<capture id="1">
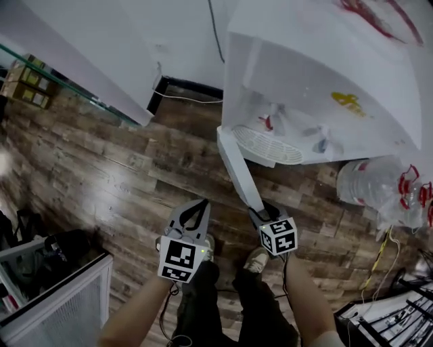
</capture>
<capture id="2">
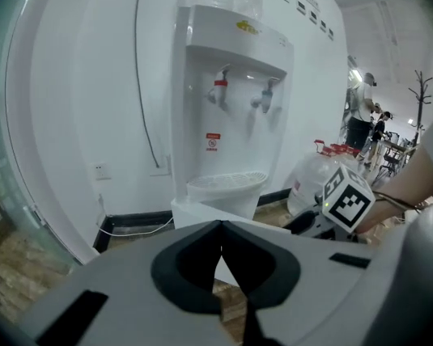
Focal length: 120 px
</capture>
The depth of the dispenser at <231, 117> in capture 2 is 27 cm.
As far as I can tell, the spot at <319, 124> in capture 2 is 73 cm from the camera.
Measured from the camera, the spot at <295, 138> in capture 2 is 70 cm away.
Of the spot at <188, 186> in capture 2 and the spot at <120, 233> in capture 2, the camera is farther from the spot at <120, 233> in capture 2.
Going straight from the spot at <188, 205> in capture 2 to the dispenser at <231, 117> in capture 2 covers 25 cm.
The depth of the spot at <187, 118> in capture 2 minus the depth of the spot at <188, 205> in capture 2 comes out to -9 cm.
